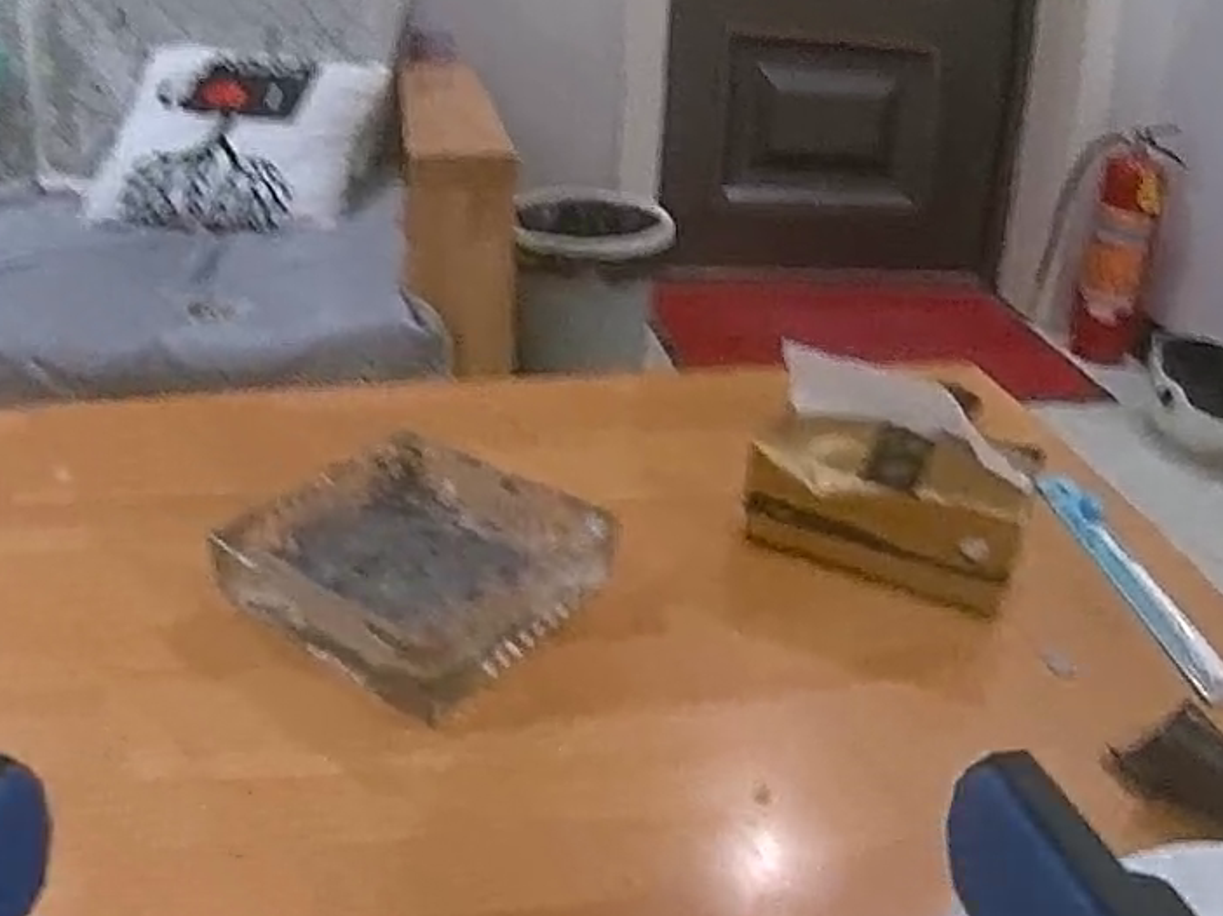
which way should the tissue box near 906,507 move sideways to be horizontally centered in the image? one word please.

Left.

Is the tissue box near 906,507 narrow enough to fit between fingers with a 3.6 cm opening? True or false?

False.

